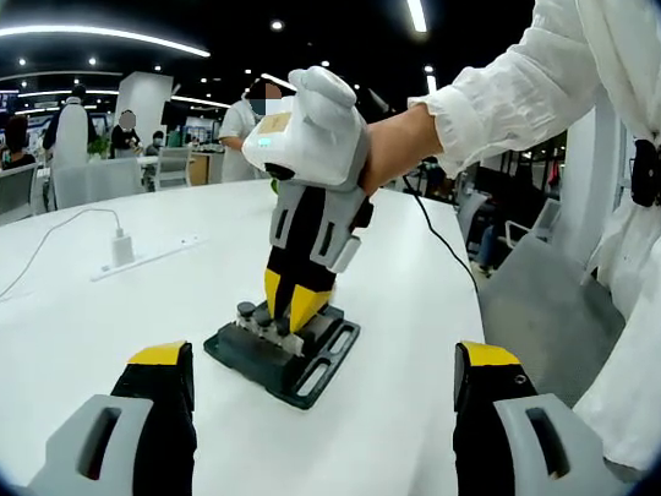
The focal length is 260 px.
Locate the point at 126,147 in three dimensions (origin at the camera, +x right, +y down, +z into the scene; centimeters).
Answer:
(-306.7, -149.5, 278.4)

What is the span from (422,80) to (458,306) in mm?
5384

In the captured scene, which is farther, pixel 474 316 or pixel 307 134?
pixel 474 316

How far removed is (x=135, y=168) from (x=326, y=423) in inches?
53.90

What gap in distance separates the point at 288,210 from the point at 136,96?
6.343 metres

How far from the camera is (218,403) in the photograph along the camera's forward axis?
0.194 metres

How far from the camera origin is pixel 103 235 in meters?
0.452

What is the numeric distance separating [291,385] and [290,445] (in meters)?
0.064

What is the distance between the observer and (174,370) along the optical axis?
2.98 inches

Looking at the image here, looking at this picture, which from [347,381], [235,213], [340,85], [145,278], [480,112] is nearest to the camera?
[340,85]

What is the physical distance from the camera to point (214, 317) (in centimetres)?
31.2

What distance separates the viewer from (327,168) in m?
0.162

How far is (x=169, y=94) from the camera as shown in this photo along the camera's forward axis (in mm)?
4333

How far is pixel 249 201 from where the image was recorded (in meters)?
0.992

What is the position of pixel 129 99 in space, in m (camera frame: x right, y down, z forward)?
(-4.333, -3.182, 3.617)

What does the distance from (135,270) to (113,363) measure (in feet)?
0.757

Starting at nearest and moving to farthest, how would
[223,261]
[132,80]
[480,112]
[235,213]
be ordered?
1. [480,112]
2. [223,261]
3. [235,213]
4. [132,80]

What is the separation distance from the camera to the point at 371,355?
0.973ft

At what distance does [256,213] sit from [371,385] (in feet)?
2.282

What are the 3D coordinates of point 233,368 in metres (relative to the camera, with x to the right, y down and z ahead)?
(-0.101, 0.128, 0.238)

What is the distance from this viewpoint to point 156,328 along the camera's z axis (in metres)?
0.259

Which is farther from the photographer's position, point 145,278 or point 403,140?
point 145,278
